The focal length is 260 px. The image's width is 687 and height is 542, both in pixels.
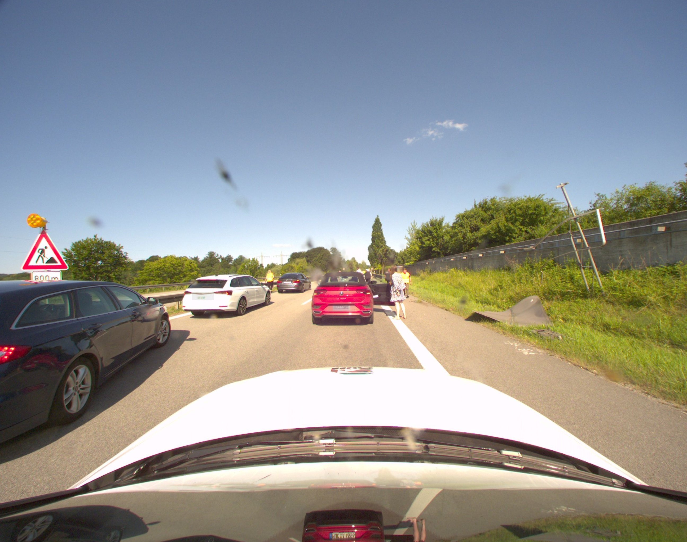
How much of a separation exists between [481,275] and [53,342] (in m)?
16.9

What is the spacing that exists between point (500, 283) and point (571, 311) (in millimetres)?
4196

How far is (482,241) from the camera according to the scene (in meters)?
18.5

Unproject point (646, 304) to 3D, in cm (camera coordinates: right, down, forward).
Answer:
(724, 84, 624)

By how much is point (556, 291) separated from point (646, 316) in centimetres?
319

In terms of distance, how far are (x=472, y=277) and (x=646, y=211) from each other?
27.6 ft

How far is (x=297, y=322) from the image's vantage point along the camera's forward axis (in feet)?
25.4

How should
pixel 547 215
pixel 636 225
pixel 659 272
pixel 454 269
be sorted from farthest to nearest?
pixel 454 269
pixel 547 215
pixel 636 225
pixel 659 272

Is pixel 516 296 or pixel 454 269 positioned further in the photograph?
pixel 454 269

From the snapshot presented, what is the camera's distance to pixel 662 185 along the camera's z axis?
27.1 feet

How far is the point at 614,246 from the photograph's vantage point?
8.54 meters

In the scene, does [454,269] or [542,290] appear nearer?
[542,290]

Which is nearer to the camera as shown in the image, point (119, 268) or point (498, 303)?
point (498, 303)

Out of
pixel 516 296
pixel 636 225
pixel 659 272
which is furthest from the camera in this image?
pixel 516 296

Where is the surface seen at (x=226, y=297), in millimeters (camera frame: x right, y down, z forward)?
(-4002, 910, 8418)

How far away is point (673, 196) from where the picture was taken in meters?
8.25

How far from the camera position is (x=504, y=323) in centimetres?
683

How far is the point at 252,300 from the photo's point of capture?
397 inches

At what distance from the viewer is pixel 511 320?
7.65 m

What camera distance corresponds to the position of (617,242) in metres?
8.42

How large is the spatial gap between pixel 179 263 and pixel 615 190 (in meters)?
48.8

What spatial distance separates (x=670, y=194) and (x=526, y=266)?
16.6 feet

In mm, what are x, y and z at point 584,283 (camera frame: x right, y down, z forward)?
(7491, 434, 8170)
